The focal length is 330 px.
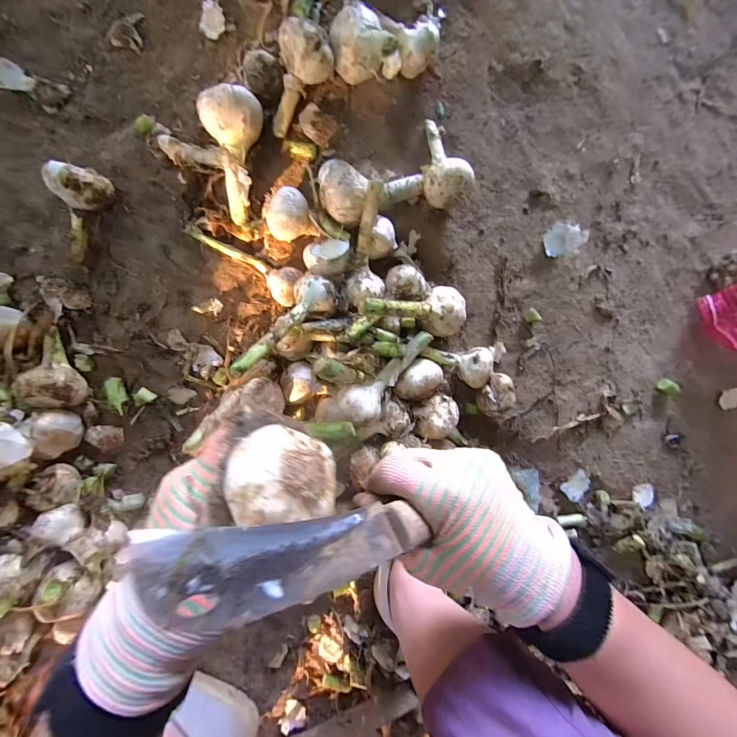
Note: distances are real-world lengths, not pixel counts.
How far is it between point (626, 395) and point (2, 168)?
0.823 m

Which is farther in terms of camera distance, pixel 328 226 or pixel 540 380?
pixel 540 380

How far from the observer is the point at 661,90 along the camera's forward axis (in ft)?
1.366

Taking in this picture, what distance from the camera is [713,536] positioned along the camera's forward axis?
1.510 ft

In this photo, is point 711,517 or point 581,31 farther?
point 711,517

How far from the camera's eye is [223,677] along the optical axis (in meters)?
0.444

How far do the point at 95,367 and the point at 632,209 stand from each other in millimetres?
710

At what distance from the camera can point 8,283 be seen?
399mm

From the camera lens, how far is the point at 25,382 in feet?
1.175

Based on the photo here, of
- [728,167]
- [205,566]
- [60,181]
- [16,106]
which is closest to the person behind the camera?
[205,566]

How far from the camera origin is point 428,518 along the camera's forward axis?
0.184m

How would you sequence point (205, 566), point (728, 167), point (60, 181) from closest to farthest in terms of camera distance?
point (205, 566), point (60, 181), point (728, 167)

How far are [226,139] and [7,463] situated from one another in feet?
1.325

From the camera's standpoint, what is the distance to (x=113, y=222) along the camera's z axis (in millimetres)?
398

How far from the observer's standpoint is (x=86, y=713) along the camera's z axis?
0.487 feet

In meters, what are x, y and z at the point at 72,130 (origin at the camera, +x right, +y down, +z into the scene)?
(-0.349, -0.281, 0.390)

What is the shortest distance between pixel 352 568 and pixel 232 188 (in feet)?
1.326

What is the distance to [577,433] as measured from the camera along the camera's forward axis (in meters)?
0.435

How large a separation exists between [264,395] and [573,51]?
1.804 feet

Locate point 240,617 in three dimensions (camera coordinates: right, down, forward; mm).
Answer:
(-42, 82, 108)

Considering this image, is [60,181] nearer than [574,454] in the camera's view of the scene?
Yes

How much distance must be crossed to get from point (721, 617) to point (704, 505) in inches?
5.29

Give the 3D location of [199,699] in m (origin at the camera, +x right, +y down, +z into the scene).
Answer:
(-0.202, 0.395, 0.395)
